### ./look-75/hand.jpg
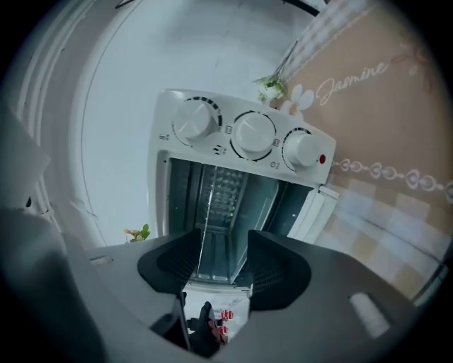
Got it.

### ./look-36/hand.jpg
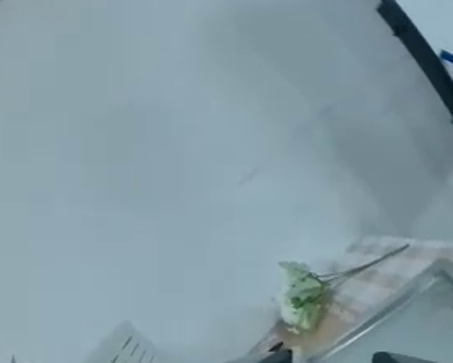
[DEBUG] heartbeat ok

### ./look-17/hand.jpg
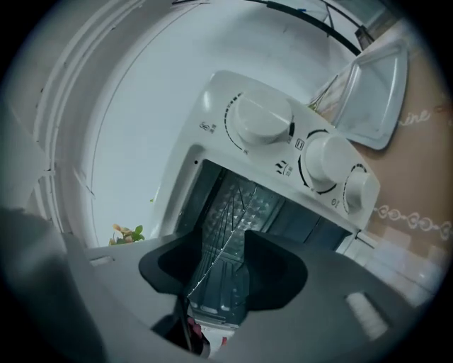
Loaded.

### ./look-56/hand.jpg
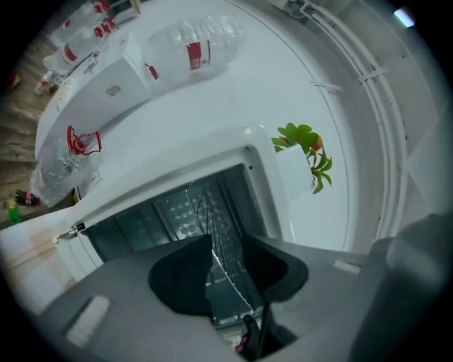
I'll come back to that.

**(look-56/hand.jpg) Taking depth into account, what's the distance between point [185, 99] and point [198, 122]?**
Measured in 3D, the distance from point [185, 99] to point [198, 122] is 15.2 centimeters.

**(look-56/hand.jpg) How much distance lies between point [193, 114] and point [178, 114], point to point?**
The distance separating point [193, 114] and point [178, 114] is roughly 6.9 centimeters.

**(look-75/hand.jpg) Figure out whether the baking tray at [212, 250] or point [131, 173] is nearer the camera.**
Looking at point [131, 173] and the baking tray at [212, 250], the camera sits closer to the baking tray at [212, 250].

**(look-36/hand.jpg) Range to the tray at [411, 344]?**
The tray at [411, 344] lies at roughly 18.7 centimeters from the camera.

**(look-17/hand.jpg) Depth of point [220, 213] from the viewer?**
The depth at point [220, 213] is 33.9 centimeters.

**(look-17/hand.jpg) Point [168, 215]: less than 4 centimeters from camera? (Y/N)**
N.

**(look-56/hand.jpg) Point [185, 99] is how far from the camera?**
Point [185, 99] sits 43.3 centimeters from the camera.

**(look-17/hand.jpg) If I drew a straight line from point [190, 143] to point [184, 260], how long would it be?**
The distance from point [190, 143] to point [184, 260] is 8.8 centimeters.

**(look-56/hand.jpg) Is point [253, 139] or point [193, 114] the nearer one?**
Between point [253, 139] and point [193, 114], the one that comes first in depth is point [253, 139].

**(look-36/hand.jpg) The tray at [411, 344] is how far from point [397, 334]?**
As the crow flies, point [397, 334] to the tray at [411, 344] is 3.1 centimeters.

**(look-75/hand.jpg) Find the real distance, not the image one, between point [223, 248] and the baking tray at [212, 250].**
A straight line from point [223, 248] to the baking tray at [212, 250] would be 4.2 centimeters long.

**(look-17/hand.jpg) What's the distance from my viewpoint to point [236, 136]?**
Looking through the camera, point [236, 136] is about 7.2 centimeters away.

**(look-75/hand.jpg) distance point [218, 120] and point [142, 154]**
Measured in 3D, the distance from point [218, 120] to point [142, 154] is 60.9 centimeters.

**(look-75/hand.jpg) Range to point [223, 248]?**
The distance between the lens and point [223, 248] is 34.6 centimeters.

